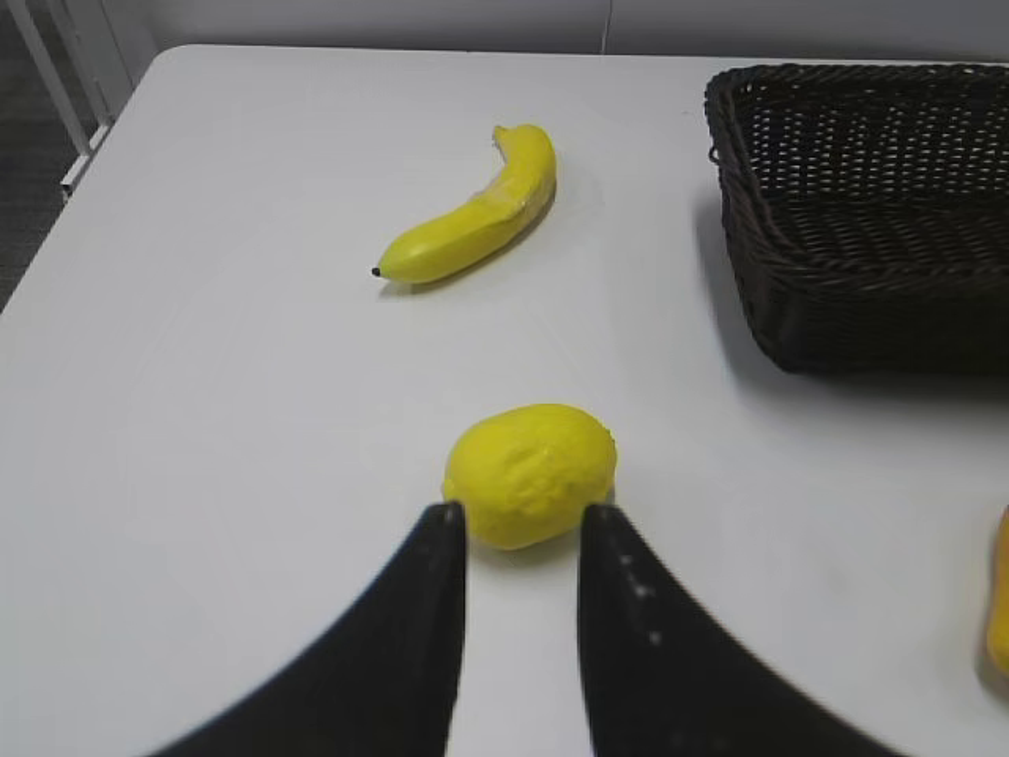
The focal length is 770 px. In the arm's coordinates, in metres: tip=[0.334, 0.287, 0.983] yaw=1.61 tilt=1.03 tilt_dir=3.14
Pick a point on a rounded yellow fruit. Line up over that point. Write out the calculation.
Rounded yellow fruit: pixel (528, 475)
Where the gripper would land: below the picture
Gap right in the picture ≈ 0.018 m
Gap up in the picture ≈ 0.122 m
Picture right, in the arm's axes = (cos(yaw), sin(yaw)) = (cos(1.61), sin(1.61)) = (-0.039, 0.999)
Picture up, in the arm's axes = (-sin(yaw), cos(yaw)) = (-0.999, -0.039)
Move = gap right × picture right + gap up × picture up = 0.018 × (-0.039, 0.999) + 0.122 × (-0.999, -0.039) = (-0.123, 0.013) m
Target = tip + move = (0.334, 0.287) + (-0.123, 0.013) = (0.211, 0.300) m
Length of the move = √((-0.123)² + 0.013²) = 0.124 m
Lined up already (within 0.02 m)? 0.124 ≥ 0.02, so no
